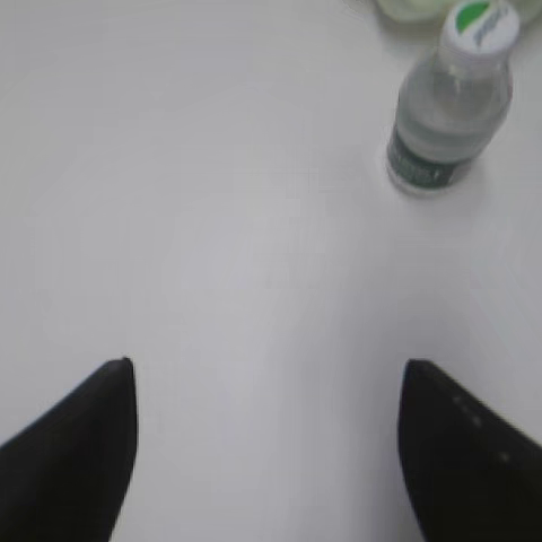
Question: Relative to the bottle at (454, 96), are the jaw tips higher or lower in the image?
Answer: The jaw tips are lower in the image.

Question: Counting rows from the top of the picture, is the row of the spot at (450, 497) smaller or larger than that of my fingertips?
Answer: The row number is larger for the spot at (450, 497).

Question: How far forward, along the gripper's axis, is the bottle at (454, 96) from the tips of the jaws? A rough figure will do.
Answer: Looks like 19 cm.

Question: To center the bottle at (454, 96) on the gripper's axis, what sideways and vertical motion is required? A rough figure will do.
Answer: Move the gripper 10 cm right and 5 cm up.

